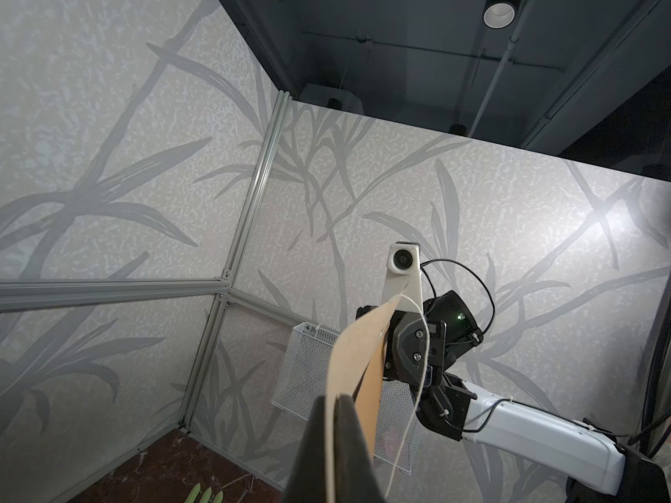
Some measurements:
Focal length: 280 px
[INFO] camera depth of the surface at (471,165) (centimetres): 72.7
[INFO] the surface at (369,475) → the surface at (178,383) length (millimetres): 912
